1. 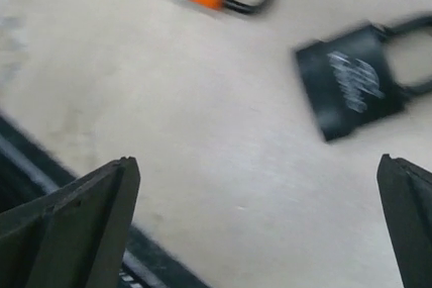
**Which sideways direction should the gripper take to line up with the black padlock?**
Right

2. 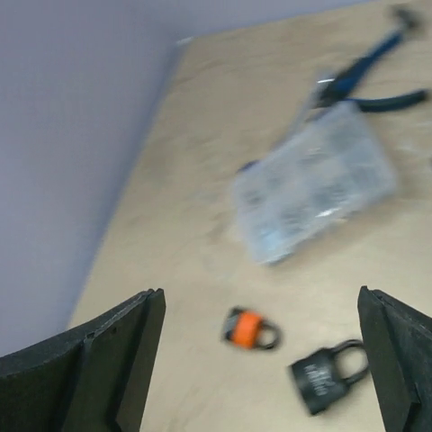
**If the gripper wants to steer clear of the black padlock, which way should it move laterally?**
Left

